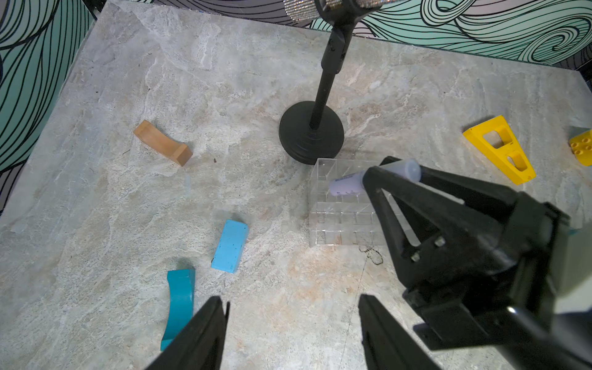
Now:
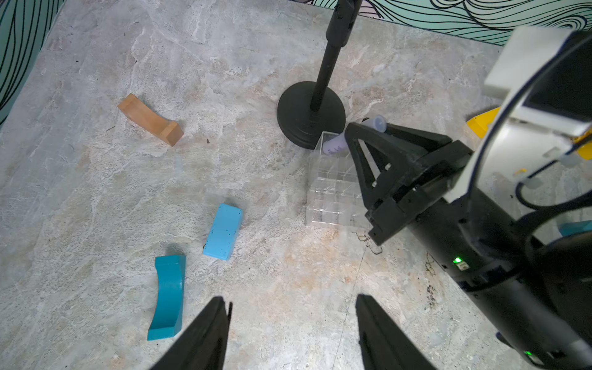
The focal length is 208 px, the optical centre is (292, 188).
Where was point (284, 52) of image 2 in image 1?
[285, 74]
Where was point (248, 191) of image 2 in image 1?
[253, 207]
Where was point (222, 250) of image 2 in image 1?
[229, 263]
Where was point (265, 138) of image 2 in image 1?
[268, 156]
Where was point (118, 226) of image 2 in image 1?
[133, 242]
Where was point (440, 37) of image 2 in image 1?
[434, 52]
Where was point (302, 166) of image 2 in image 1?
[303, 181]
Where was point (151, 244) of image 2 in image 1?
[163, 259]
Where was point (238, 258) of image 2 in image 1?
[244, 270]
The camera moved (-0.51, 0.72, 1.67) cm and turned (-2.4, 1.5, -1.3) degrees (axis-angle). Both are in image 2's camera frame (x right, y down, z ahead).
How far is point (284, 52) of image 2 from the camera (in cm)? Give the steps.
Match in image 1: (285, 74)
Lens distortion: small, but non-square pixels can throw off triangulation
Depth ≈ 37.5 cm
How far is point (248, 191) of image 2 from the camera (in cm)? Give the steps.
Match in image 1: (253, 207)
Lens distortion: small
Corrected for the turn = (253, 207) rotated by (2.4, -1.5, 1.3) degrees = (247, 197)
Parallax in y = 197 − 191 = 6 px, too small to triangulate
Depth ≈ 28.9 cm
